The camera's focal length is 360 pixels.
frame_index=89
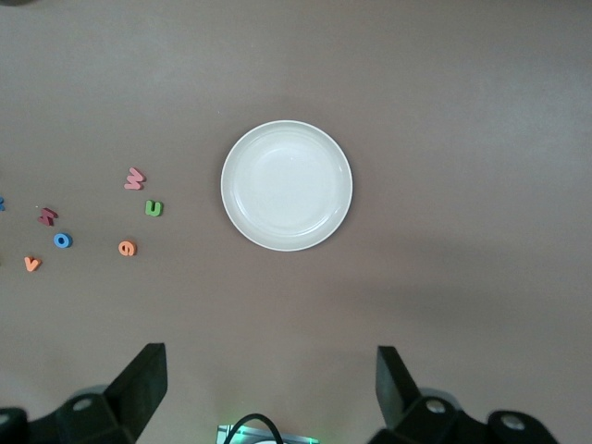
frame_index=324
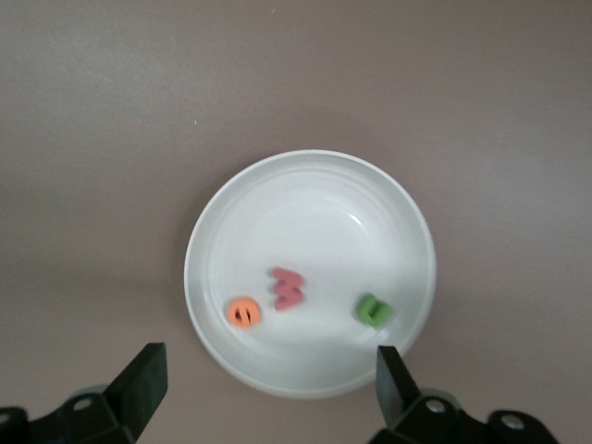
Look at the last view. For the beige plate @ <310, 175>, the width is 0.201 m.
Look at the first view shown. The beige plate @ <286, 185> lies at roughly 0.559 m from the camera.
